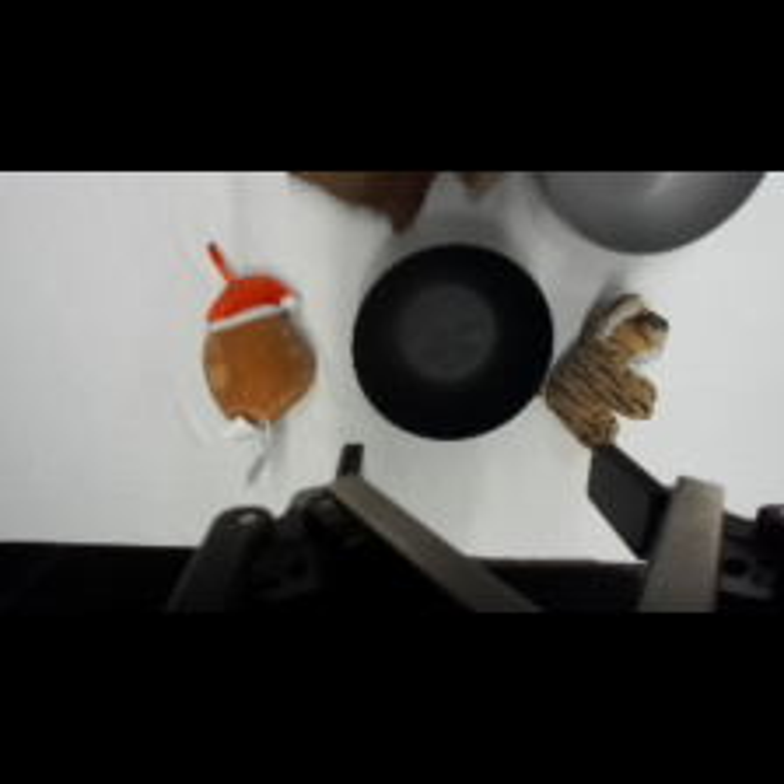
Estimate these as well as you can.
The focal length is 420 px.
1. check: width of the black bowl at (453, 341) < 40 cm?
yep
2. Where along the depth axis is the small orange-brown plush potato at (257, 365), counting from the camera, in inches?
14.3 in
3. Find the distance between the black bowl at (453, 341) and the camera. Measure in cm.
42.6 cm
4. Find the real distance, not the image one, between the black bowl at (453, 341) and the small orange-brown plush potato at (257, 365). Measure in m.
0.190 m
